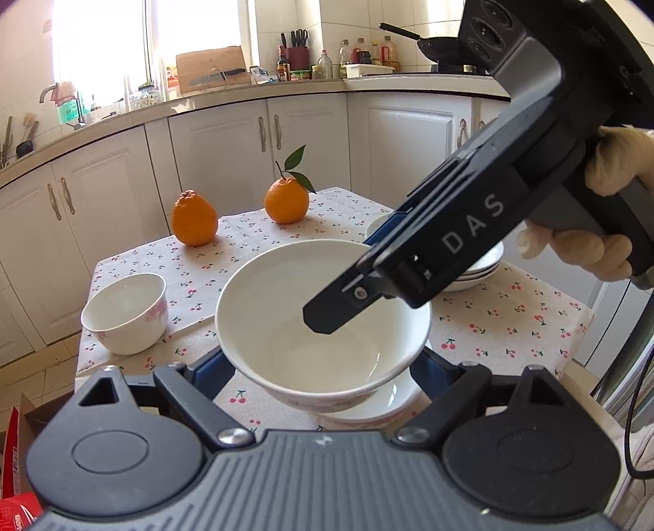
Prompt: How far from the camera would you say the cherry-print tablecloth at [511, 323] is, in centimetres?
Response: Approximately 28.9 cm.

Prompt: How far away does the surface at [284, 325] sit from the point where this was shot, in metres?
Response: Approximately 0.181 m.

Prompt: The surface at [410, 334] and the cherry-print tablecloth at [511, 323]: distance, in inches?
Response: Approximately 8.8 in.

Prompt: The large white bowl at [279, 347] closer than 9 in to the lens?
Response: Yep.

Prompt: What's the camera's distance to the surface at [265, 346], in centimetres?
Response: Approximately 16.5 cm.

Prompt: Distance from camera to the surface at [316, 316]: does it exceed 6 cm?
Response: Yep.

